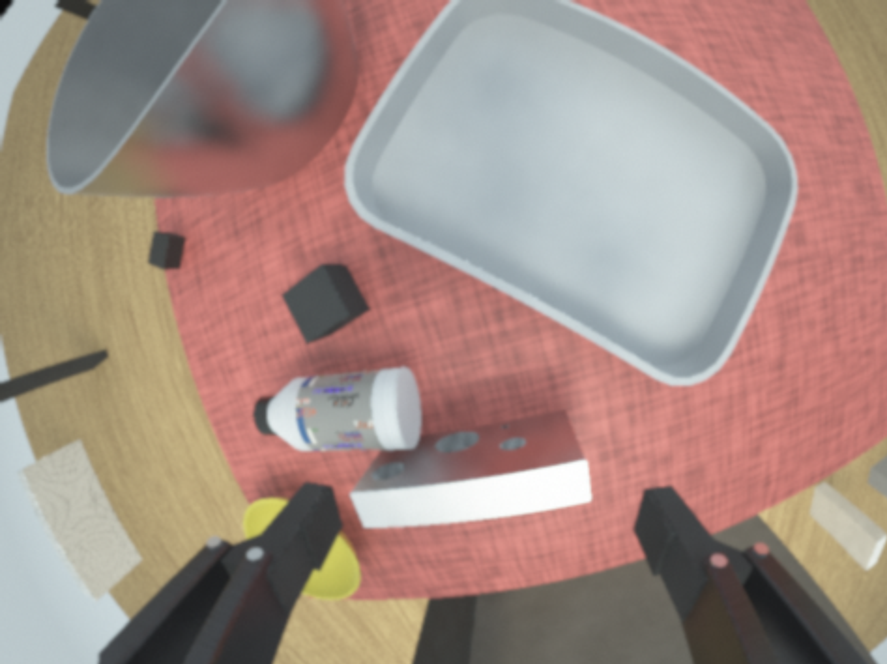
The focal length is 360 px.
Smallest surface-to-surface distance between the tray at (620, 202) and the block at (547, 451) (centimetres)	5 centimetres
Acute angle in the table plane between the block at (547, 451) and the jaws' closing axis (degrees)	12°
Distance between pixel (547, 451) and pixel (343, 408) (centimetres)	12 centimetres
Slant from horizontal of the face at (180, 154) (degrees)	88°
